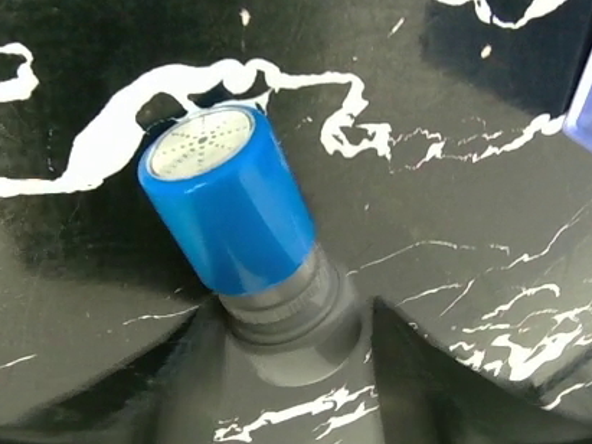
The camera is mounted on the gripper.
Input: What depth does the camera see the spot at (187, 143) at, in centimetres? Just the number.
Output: 10.9
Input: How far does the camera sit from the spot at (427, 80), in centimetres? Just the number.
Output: 14.1
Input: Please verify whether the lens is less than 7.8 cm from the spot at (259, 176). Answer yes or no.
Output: No.
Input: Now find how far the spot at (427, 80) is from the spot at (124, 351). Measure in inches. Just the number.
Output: 4.1
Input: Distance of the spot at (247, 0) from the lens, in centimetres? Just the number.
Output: 11.2
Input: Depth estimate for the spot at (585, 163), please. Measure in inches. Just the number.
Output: 7.4
